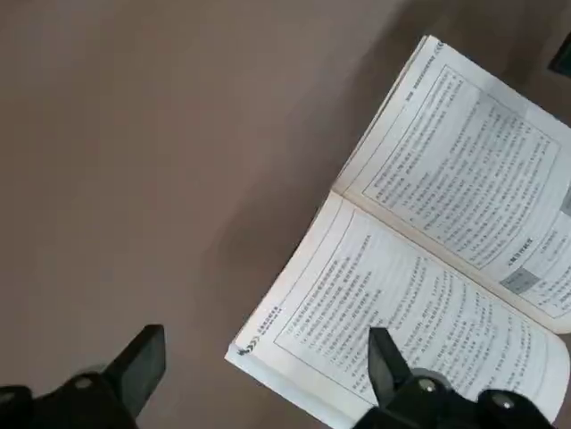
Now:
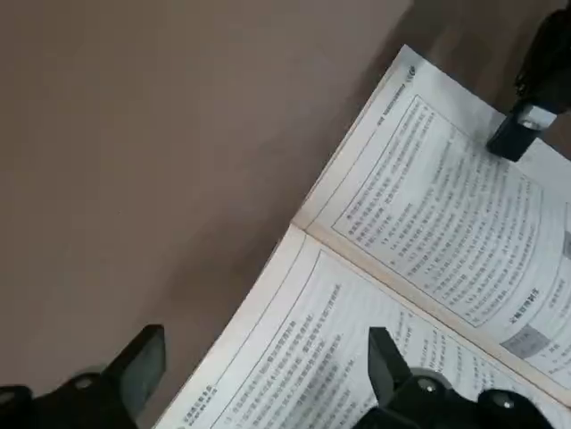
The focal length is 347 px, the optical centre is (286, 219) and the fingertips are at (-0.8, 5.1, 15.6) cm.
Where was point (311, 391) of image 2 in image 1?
[350, 311]
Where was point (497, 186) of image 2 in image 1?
[513, 149]
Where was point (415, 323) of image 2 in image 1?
[429, 265]
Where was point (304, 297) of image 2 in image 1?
[343, 243]
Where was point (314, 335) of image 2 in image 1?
[351, 271]
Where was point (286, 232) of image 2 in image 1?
[327, 197]
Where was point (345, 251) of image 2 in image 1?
[374, 211]
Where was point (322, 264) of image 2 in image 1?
[355, 221]
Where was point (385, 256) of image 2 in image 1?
[405, 215]
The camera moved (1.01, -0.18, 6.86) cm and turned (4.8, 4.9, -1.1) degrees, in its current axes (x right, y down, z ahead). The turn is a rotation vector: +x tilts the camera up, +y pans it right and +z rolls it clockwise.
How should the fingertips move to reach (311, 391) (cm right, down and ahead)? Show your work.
Match in image 1: (350, 311)
Lens distortion: small
Corrected for the turn = (350, 311) rotated by (-4.8, -4.9, 1.1) degrees = (319, 343)
Parallax in y = 343 - 391 = -48 px
Pixels from centre = 343 - 219 = 124 px
Depth = (focal length * move down - pixels from centre * move ahead) / parallax = (347 * (-0.18) - 124 * 6.86) / (-48) = (-62.46 - 850.64) / (-48) = -913.1 / (-48) = 19.0 cm
Right of the camera = (x - centre x) * depth / focal length = (311 - 286) * 19.0 / 347 = 1.4 cm
Down from the camera = (y - centre y) * depth / focal length = (391 - 219) * 19.0 / 347 = 9.4 cm
From the fingertips = (right, down, depth) - fingertips = (1.4, 9.4, 19.0) - (-0.8, 5.1, 15.6) = (2.2, 4.3, 3.4) cm
Between the fingers? no
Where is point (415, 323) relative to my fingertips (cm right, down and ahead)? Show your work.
Match in image 1: (429, 265)
Lens distortion: small
Corrected for the turn = (429, 265) rotated by (-4.8, -4.9, 1.1) degrees = (396, 296)
Parallax in y = 296 - 323 = -27 px
Pixels from centre = 296 - 219 = 77 px
Depth = (focal length * move down - pixels from centre * move ahead) / parallax = (347 * (-0.18) - 77 * 6.86) / (-27) = (-62.46 - 528.22) / (-27) = -590.68 / (-27) = 21.9 cm
Right of the camera = (x - centre x) * depth / focal length = (415 - 286) * 21.9 / 347 = 8.1 cm
Down from the camera = (y - centre y) * depth / focal length = (323 - 219) * 21.9 / 347 = 6.6 cm
From the fingertips = (right, down, depth) - fingertips = (8.1, 6.6, 21.9) - (-0.8, 5.1, 15.6) = (8.9, 1.5, 6.3) cm
Between the fingers? no
